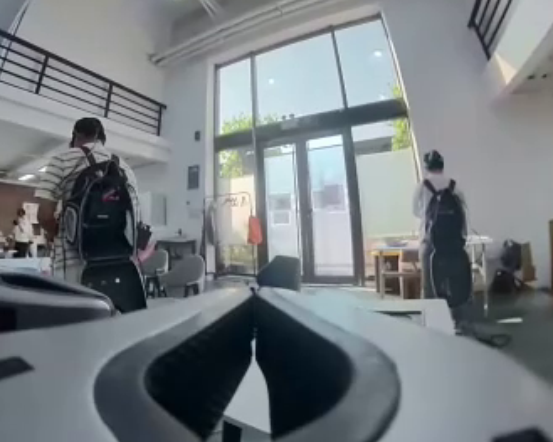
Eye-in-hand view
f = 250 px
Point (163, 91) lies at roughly 4852 millimeters from the camera.
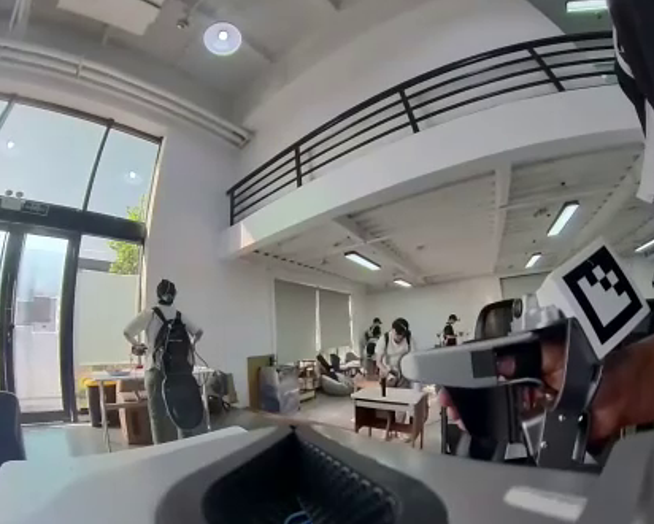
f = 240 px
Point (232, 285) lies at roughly 3882 millimeters from the camera.
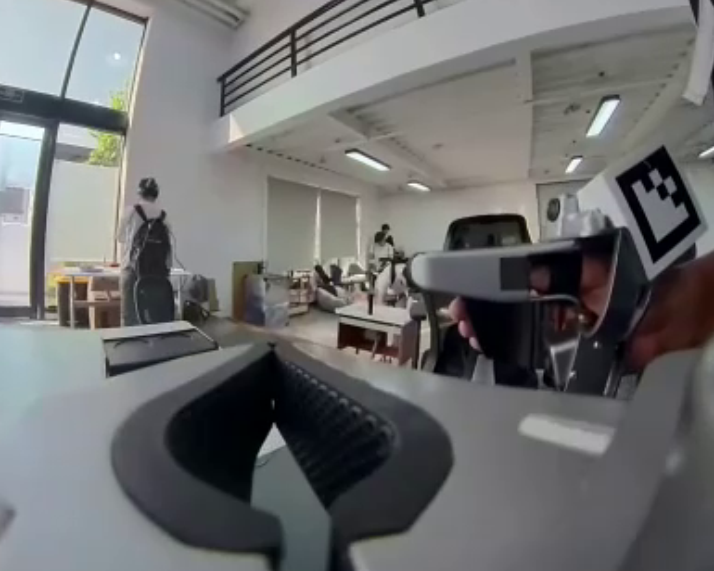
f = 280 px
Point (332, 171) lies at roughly 5981 millimeters from the camera.
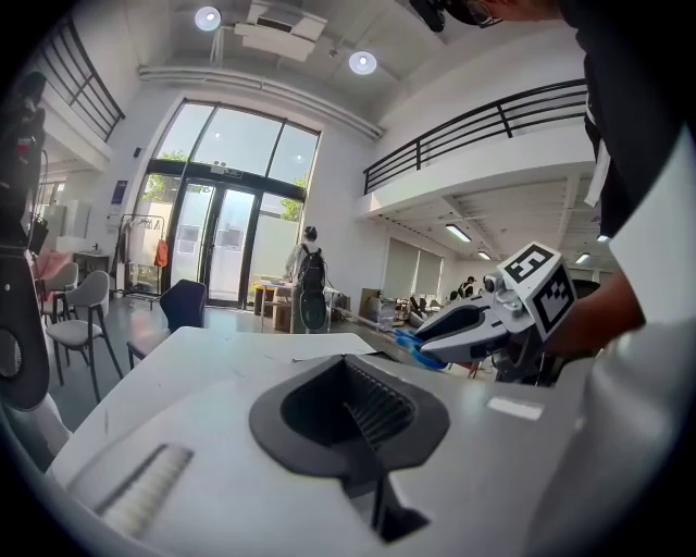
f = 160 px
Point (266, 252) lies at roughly 3208 millimeters from the camera.
